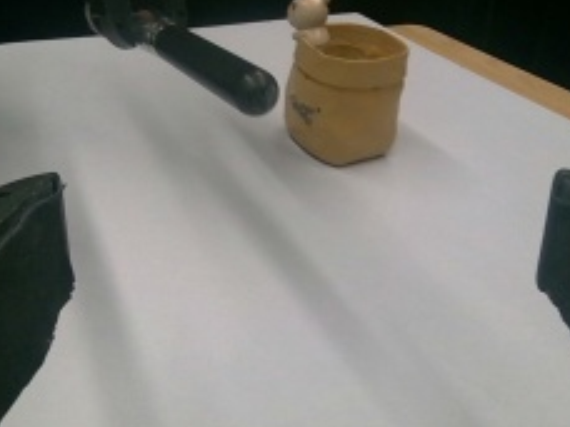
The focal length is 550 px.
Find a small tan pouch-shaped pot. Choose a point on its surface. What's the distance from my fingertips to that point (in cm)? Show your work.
Where the fingertips would meet: pixel (299, 191), depth: about 11.2 cm
Small tan pouch-shaped pot: pixel (341, 93), depth: about 34.3 cm
Forward = object depth - fingertip depth = 34.3 - 11.2 = 23.1 cm
Right of the fingertips: about 4.4 cm
Down from the fingertips: about -4.8 cm
Straight-line distance = sqrt(forward^2 + right^2 + down^2) = sqrt(23.1^2 + 4.4^2 + (-4.8)^2) = 24.0 cm
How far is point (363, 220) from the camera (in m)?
0.318
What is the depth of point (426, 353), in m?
0.236
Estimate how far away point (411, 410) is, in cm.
21.2
